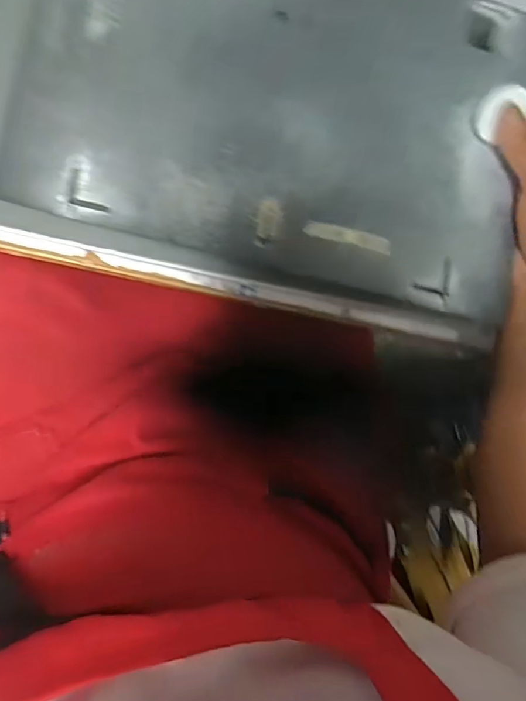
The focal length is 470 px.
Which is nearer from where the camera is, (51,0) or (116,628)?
(116,628)

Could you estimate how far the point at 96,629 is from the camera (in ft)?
0.67

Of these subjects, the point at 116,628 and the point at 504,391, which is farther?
the point at 504,391

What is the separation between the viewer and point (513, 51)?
0.35 m

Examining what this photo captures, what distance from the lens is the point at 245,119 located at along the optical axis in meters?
0.32

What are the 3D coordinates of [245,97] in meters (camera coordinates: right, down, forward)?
(-0.013, -0.171, 0.317)

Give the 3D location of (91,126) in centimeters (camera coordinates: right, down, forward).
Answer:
(-11.3, -14.6, 29.9)

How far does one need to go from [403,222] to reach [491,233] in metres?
0.06

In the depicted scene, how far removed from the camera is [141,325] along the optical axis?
1.524 ft

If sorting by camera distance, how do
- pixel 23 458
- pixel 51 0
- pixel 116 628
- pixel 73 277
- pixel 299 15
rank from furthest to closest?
pixel 73 277
pixel 23 458
pixel 299 15
pixel 51 0
pixel 116 628

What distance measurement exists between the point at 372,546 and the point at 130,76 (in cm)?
43.0

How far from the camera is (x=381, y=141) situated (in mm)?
328

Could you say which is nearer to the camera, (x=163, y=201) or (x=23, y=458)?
(x=163, y=201)

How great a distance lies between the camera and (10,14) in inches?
11.19

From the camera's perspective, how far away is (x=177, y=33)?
309 millimetres

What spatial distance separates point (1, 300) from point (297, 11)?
324 mm

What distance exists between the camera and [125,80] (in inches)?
11.93

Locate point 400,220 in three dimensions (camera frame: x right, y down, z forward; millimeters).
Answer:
(92, -89, 328)

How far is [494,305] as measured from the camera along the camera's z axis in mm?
335

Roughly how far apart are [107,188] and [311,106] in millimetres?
148

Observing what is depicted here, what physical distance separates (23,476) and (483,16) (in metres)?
0.48

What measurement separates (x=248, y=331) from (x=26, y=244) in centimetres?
24.0

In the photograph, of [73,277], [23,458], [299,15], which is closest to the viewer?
[299,15]
